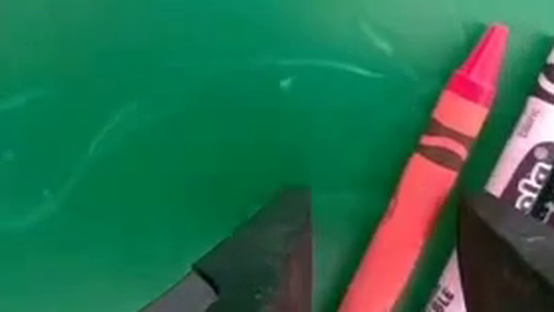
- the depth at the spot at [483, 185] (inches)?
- 4.5 inches
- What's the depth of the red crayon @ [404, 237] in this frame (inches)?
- 4.4 inches
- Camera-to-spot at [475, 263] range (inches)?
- 3.7 inches
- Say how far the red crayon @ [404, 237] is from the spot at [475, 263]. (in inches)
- 0.7 inches
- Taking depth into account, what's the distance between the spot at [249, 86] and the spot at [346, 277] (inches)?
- 1.5 inches
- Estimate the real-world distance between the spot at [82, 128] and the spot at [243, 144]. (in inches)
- 1.0 inches
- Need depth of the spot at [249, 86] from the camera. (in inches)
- 4.3 inches
